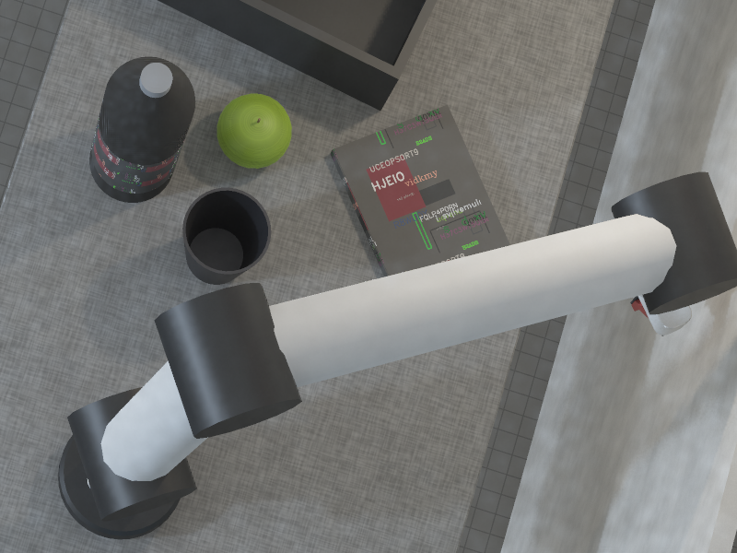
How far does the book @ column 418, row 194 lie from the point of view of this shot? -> Roughly 10.4 feet
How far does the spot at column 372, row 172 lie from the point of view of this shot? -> Roughly 10.4 feet
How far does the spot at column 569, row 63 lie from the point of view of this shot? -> Roughly 10.7 feet
